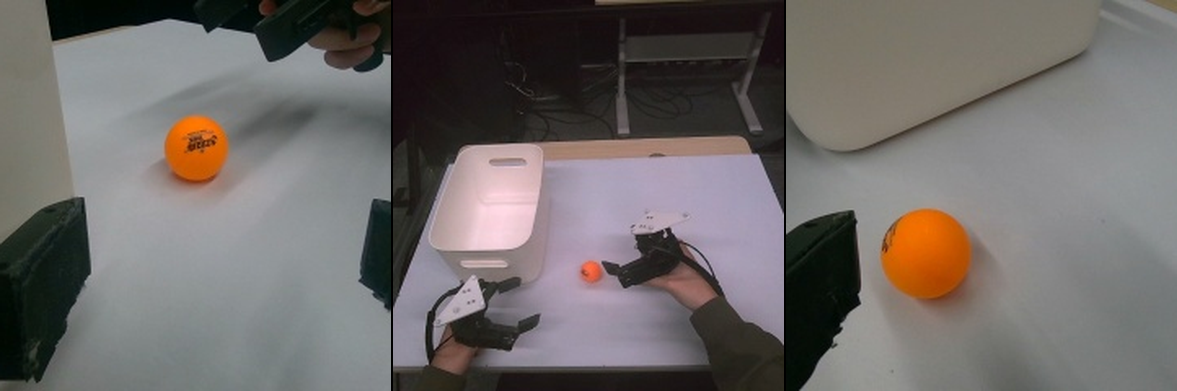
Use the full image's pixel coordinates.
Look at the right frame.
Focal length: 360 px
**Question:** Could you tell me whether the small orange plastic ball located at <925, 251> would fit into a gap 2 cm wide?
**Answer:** no

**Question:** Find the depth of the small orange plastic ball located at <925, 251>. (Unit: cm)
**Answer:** 14.7 cm

